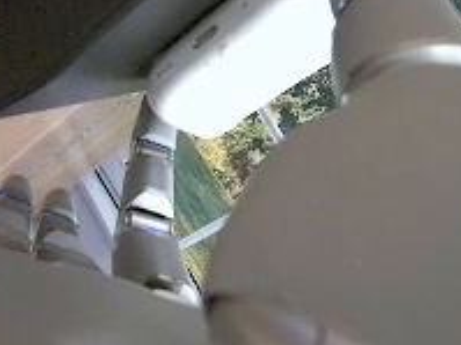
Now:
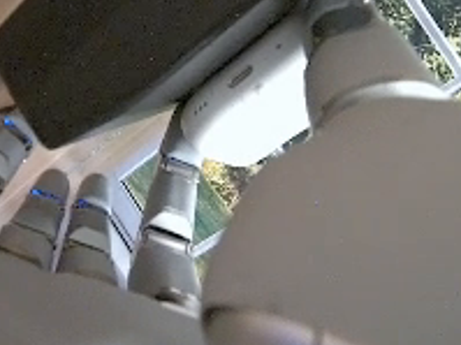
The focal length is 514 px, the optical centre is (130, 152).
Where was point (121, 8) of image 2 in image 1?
out of view
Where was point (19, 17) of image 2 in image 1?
out of view
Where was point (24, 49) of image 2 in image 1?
out of view
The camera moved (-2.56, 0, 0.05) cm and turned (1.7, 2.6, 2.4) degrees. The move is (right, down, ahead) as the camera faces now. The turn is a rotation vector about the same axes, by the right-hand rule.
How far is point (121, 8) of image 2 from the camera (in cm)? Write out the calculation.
In image 1: out of view, so can't triangulate
Depth by eye ~ 11.3 cm
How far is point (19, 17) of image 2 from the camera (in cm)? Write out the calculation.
In image 1: out of view, so can't triangulate
Depth by eye ~ 12.3 cm
